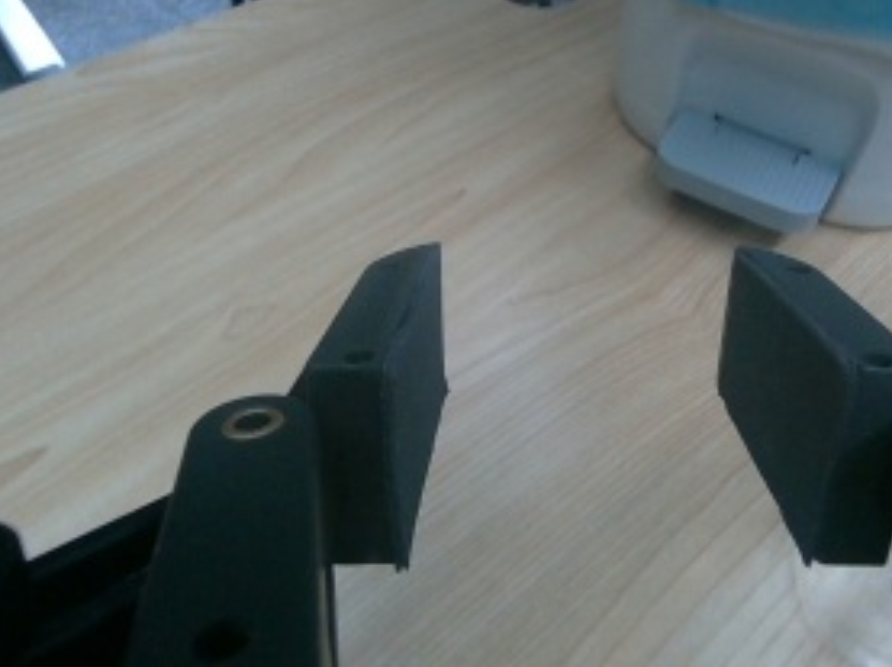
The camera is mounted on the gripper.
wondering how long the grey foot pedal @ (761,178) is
Approximately 6.7 cm.
